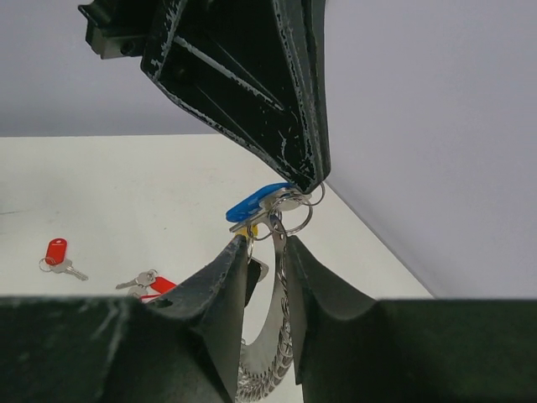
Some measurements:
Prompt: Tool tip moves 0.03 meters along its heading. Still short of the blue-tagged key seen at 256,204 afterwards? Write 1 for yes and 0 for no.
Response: 0

